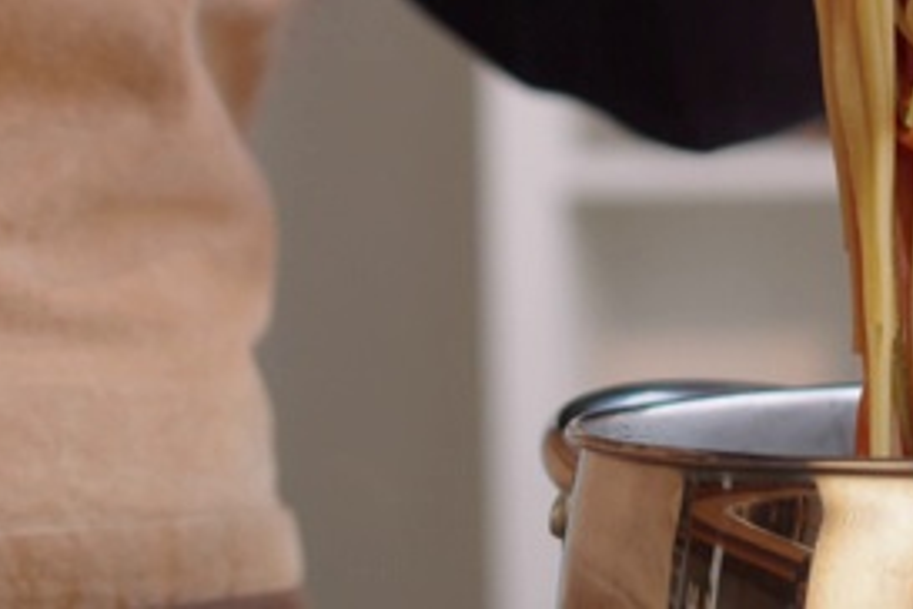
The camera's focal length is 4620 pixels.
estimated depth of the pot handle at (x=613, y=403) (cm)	103
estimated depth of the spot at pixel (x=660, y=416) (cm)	103
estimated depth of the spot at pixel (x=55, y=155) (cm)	127
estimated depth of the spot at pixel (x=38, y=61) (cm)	127
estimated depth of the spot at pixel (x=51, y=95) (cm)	127
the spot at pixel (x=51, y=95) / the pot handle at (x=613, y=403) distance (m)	0.30
